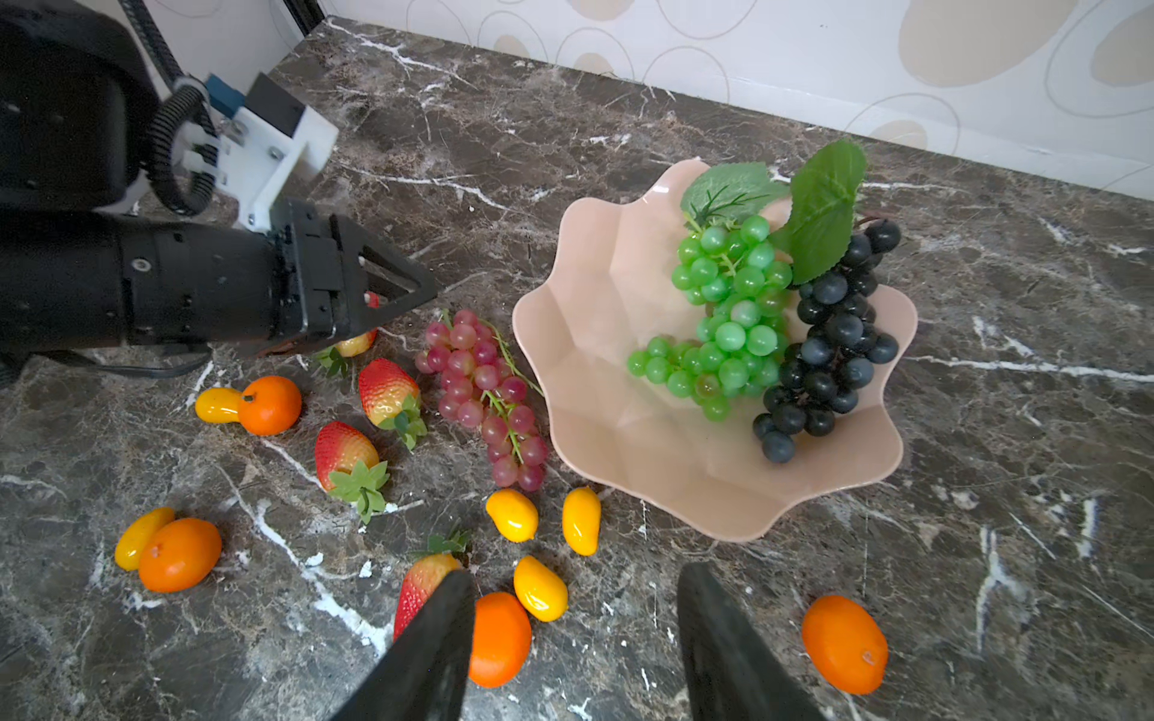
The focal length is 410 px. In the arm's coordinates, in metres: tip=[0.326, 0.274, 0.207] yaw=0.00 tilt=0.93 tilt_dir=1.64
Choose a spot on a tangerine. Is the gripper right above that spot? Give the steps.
Tangerine: pixel (499, 636)
Going straight down, the gripper lands at: (597, 577)
Gap right in the image ≈ -0.057 m
Gap up in the image ≈ -0.028 m
Image right, in the arm's axes = (cos(yaw), sin(yaw)) = (cos(0.00), sin(0.00)) = (1.000, 0.000)
Image up, in the arm's axes = (-sin(yaw), cos(yaw)) = (0.000, 1.000)
Move = gap right × image right + gap up × image up = -0.057 × (1.000, 0.000) + (-0.028) × (0.000, 1.000) = (-0.057, -0.028) m
Target = tip + move = (0.326, 0.274) + (-0.057, -0.028) = (0.269, 0.246) m
Length of the move = √((-0.057)² + (-0.028)²) = 0.064 m
Lined up (within 0.02 m)? 0.064 ≥ 0.02, so no
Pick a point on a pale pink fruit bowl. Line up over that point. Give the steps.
Pale pink fruit bowl: pixel (624, 437)
Going straight down, the gripper lands at: (597, 577)
Gap right in the image ≈ 0.021 m
Gap up in the image ≈ 0.080 m
Image right, in the arm's axes = (cos(yaw), sin(yaw)) = (cos(0.00), sin(0.00)) = (1.000, 0.000)
Image up, in the arm's axes = (-sin(yaw), cos(yaw)) = (0.000, 1.000)
Move = gap right × image right + gap up × image up = 0.021 × (1.000, 0.000) + 0.080 × (0.000, 1.000) = (0.021, 0.080) m
Target = tip + move = (0.326, 0.274) + (0.021, 0.080) = (0.347, 0.354) m
Length of the move = √(0.021² + 0.080²) = 0.083 m
Lined up already (within 0.02 m)? 0.083 ≥ 0.02, so no
